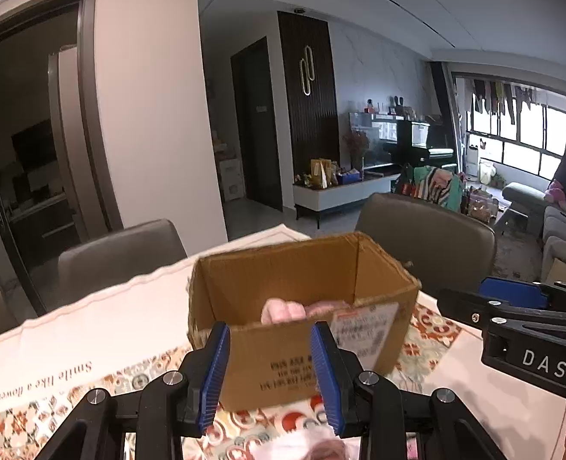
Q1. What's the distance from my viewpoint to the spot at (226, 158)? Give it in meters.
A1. Somewhere near 3.571 meters.

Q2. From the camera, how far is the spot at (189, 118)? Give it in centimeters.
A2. It's roughly 127.2 centimeters from the lens.

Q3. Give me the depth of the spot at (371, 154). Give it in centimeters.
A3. Roughly 314.3 centimeters from the viewpoint.

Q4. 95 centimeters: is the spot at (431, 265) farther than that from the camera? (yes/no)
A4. No

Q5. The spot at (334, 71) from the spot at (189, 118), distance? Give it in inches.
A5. 82.5 inches

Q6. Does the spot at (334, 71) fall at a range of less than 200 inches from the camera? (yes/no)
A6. Yes

